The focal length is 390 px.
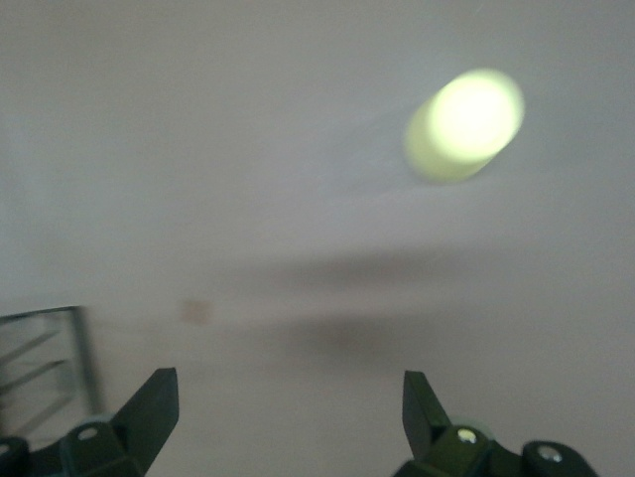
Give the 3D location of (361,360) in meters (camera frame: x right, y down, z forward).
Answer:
(0.039, 0.114, 0.363)

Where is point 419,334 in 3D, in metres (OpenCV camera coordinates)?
(0.091, 0.087, 0.352)

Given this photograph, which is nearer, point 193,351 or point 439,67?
point 439,67

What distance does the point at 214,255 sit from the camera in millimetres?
374

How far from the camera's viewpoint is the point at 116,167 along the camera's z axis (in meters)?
0.380

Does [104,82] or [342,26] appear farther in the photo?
[104,82]

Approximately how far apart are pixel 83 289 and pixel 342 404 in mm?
291

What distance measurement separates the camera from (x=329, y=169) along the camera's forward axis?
350 millimetres

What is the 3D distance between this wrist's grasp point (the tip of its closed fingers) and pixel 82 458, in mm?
84

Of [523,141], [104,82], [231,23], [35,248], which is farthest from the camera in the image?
[35,248]

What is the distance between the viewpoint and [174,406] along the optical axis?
14.8 cm

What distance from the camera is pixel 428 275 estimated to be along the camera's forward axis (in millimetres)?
346

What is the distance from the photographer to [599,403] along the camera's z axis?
334 mm

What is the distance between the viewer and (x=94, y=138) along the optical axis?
38.0 centimetres

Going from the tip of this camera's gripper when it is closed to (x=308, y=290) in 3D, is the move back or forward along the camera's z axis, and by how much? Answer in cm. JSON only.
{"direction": "forward", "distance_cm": 20.0}

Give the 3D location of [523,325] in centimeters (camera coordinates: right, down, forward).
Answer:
(18.0, 7.6, 33.8)

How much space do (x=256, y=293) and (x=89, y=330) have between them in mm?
189

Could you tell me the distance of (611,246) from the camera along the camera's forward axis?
0.321m

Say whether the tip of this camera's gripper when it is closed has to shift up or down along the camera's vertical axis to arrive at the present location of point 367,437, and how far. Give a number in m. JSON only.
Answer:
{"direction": "down", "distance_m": 0.131}

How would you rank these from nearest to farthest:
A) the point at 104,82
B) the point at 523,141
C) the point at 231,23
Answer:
the point at 523,141 → the point at 231,23 → the point at 104,82

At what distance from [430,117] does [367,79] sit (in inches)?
3.45

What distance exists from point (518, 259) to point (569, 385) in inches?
4.76

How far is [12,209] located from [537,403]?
55.4cm

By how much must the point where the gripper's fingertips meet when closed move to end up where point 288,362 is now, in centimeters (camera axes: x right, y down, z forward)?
(-2.0, 5.9, 21.0)

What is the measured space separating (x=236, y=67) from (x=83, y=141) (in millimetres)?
174

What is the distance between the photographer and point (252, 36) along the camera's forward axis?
348mm

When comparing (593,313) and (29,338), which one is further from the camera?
(29,338)
